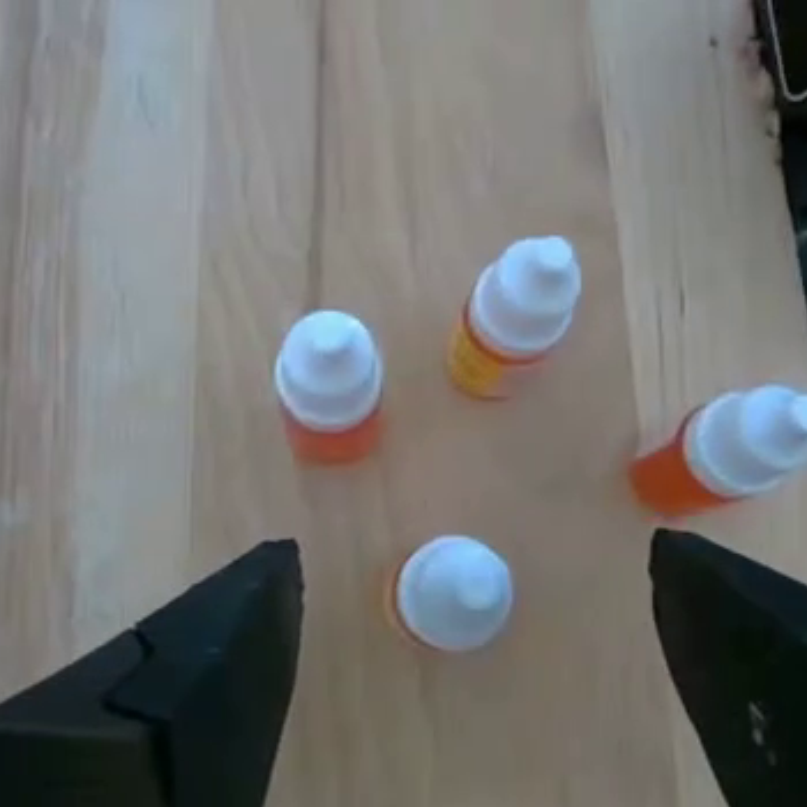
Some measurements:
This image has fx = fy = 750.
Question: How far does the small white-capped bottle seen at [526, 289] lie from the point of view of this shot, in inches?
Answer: Approximately 5 inches

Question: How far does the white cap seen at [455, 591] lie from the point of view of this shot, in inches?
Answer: Approximately 4 inches

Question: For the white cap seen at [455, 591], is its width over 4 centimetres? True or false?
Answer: False

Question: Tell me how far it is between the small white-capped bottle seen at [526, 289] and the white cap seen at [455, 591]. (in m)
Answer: Approximately 0.05 metres

